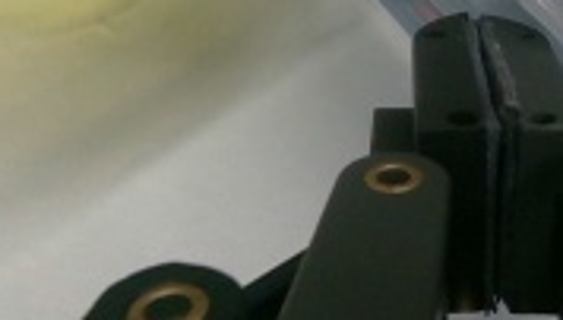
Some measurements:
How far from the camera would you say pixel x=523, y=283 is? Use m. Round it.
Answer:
0.08 metres
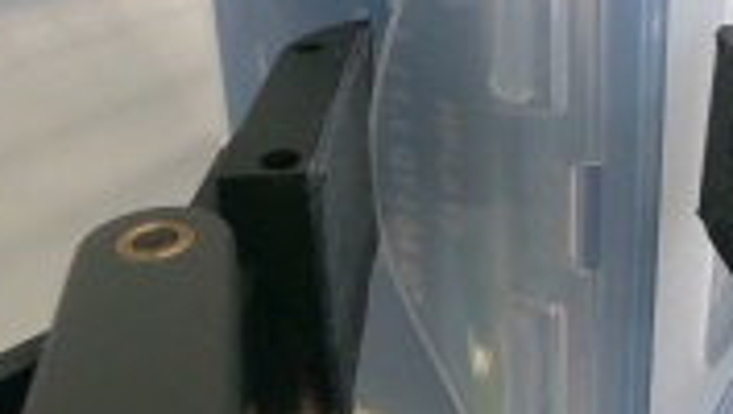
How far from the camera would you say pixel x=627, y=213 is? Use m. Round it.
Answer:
0.11 metres
